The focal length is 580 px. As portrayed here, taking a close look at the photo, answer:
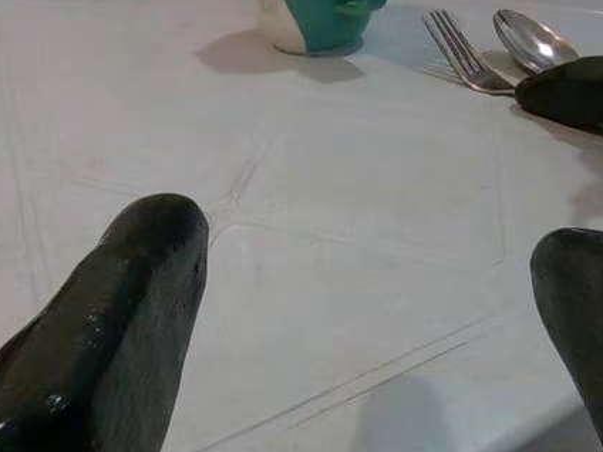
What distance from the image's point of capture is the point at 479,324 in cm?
17.4

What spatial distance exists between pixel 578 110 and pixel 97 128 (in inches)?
9.15

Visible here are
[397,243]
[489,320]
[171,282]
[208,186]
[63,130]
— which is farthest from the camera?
[63,130]

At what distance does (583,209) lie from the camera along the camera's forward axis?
8.53 inches

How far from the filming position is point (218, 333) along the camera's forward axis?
176 millimetres

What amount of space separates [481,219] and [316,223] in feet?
0.205

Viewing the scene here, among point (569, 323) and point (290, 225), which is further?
point (290, 225)

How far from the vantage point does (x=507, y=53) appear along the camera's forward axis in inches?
13.62

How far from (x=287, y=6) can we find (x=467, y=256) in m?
0.202

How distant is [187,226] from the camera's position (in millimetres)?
95

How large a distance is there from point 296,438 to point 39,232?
13.3 centimetres

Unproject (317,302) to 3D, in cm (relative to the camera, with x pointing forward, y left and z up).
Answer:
(18.4, -0.5, -2.4)

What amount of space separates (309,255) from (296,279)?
13 mm

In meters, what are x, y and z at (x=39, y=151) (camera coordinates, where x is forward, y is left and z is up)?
(0.276, 0.122, 0.035)

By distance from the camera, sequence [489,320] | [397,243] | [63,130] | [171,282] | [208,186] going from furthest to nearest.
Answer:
[63,130] > [208,186] > [397,243] > [489,320] > [171,282]

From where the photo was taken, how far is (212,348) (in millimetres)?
171

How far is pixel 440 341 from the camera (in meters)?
0.169

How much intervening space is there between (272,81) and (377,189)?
0.123m

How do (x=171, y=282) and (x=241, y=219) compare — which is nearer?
(x=171, y=282)

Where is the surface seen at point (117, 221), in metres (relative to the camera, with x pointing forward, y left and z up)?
(0.092, 0.029, 0.001)

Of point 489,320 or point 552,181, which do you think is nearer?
point 489,320

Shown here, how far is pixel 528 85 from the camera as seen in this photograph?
0.277 m

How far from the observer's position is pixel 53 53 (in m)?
0.386
